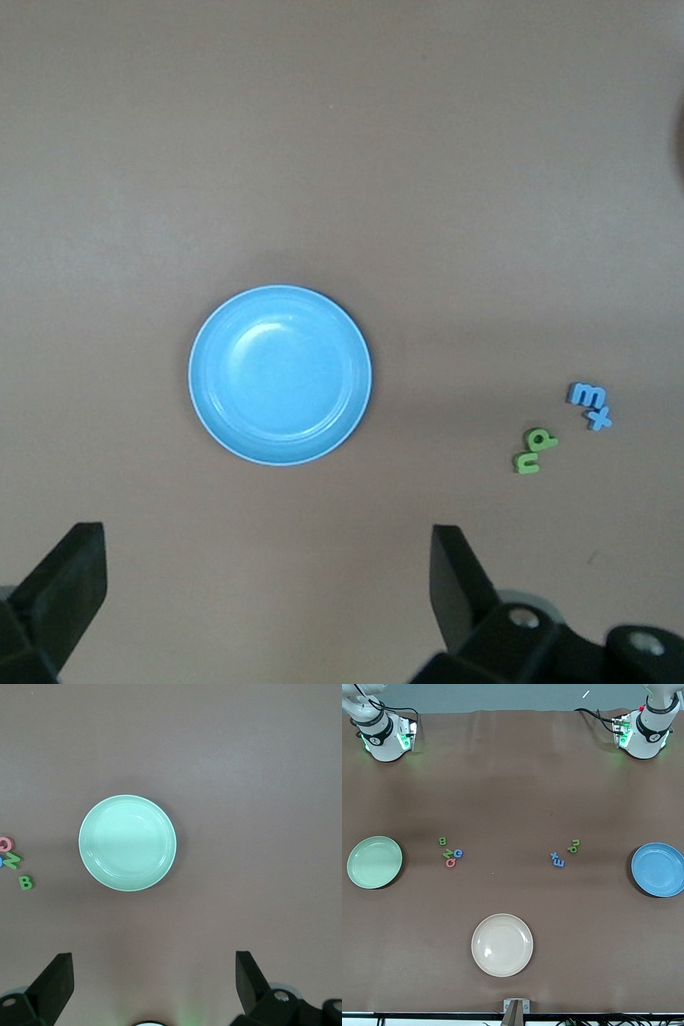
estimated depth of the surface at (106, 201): 0.590 m.
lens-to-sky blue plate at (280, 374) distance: 0.618 m.
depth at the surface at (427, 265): 0.622 m.
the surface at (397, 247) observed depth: 0.617 m.
